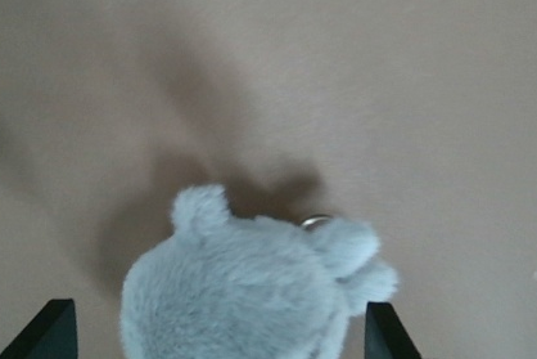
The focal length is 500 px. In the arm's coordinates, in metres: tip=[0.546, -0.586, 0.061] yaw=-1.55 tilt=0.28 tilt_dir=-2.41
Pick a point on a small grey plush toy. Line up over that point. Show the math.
Small grey plush toy: at (238, 306)
Going straight down, the gripper lands at: (220, 330)
Gap right in the image ≈ 0.006 m
Gap up in the image ≈ 0.007 m
Image right, in the arm's axes = (cos(yaw), sin(yaw)) = (cos(-1.55), sin(-1.55)) = (0.021, -1.000)
Image up, in the arm's axes = (-sin(yaw), cos(yaw)) = (1.000, 0.021)
Move = gap right * image right + gap up * image up = 0.006 * (0.021, -1.000) + 0.007 * (1.000, 0.021) = (0.007, -0.006) m
New position = tip + move = (0.546, -0.586) + (0.007, -0.006) = (0.553, -0.592) m
Distance to move = sqrt(0.007^2 + (-0.006)^2) = 0.009 m
Lined up already (within 0.02 m)? 0.009 < 0.02, so yes
